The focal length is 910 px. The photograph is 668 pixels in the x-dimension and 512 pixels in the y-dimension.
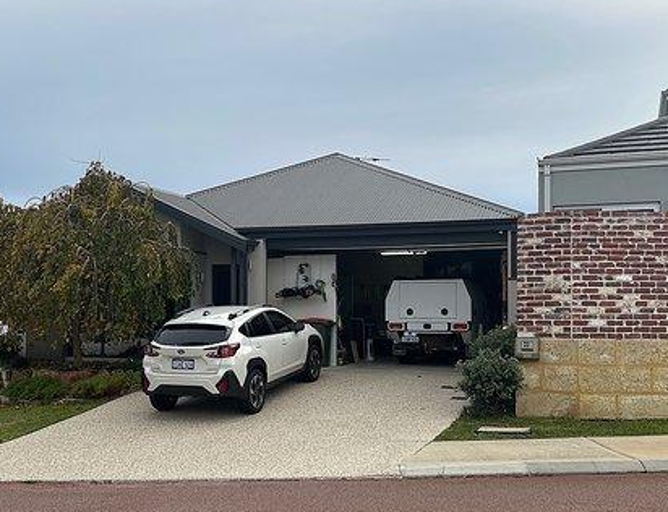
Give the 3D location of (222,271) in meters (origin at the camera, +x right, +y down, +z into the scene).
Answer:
(-2.65, 0.37, 21.43)

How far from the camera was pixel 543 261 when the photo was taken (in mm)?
13563

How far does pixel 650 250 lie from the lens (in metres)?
13.4

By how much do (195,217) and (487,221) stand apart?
6009mm

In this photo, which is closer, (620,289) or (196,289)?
(620,289)

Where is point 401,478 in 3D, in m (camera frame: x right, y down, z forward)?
(0.74, 2.48, 10.04)

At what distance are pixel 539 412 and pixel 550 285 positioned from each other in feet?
6.05

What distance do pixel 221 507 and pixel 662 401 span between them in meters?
7.16

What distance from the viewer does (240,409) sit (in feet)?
47.4

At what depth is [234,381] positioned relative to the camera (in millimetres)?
13741

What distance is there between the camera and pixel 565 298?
13448mm

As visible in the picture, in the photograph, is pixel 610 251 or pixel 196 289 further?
pixel 196 289

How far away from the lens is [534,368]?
13.4 meters

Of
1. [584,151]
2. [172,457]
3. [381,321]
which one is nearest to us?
[172,457]

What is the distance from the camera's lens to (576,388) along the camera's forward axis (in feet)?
43.4

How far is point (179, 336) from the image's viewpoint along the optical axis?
1399 cm

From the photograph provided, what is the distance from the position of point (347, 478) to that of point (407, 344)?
10286 mm

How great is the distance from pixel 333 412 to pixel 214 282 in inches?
315

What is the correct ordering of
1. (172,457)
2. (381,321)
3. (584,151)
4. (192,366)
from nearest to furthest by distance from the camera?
(172,457) < (192,366) < (584,151) < (381,321)

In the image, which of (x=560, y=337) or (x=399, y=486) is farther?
(x=560, y=337)

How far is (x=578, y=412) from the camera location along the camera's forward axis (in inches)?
519

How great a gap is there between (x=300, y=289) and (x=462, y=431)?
8.43m

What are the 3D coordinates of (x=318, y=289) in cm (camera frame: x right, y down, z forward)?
(-36, 75, 2034)
